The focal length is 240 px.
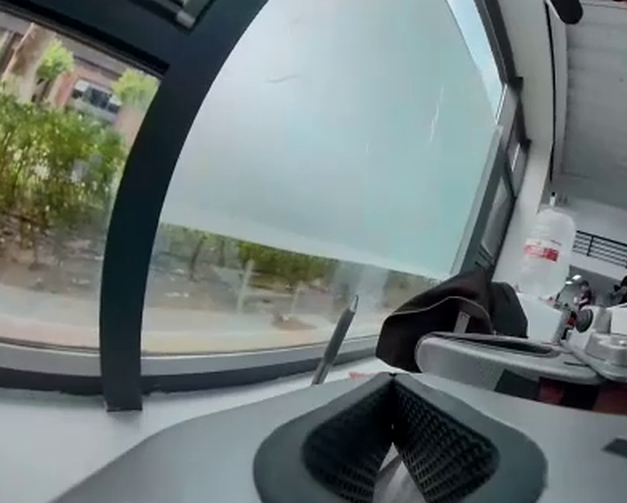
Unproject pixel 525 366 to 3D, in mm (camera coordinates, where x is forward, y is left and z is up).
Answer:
(83, -103, -61)

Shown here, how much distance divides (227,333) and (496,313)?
2.236ft

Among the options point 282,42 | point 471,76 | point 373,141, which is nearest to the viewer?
point 282,42

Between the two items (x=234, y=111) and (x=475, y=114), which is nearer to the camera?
(x=234, y=111)

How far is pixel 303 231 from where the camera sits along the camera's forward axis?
712 millimetres

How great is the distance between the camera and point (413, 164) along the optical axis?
903 millimetres

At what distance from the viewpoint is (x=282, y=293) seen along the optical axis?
739 millimetres

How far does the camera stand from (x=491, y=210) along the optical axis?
1.514m

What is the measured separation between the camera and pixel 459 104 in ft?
3.193

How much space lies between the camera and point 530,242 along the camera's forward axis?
0.869 m

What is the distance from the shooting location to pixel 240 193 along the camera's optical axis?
1.903 ft

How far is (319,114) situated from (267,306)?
1.834 feet

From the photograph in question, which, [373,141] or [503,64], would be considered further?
[503,64]

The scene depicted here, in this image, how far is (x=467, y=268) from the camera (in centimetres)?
141.1

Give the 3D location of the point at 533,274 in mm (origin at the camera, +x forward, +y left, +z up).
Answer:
(824, -1029, -112)

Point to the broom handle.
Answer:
(335, 340)

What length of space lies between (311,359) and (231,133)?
2.177ft

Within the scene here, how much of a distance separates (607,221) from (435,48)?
25.856 ft
